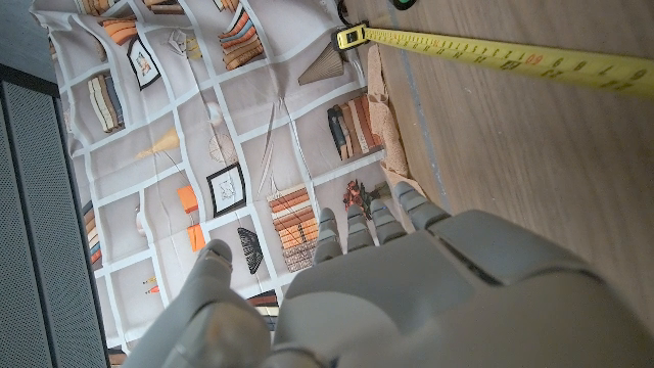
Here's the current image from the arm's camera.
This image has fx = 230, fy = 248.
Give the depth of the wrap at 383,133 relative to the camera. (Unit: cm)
39.2
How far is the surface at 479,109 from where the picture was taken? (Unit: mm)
174
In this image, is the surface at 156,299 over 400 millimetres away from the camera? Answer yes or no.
yes
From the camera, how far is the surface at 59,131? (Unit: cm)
125.3
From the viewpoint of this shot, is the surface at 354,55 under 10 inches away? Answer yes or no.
no
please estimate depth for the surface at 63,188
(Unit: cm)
120.2
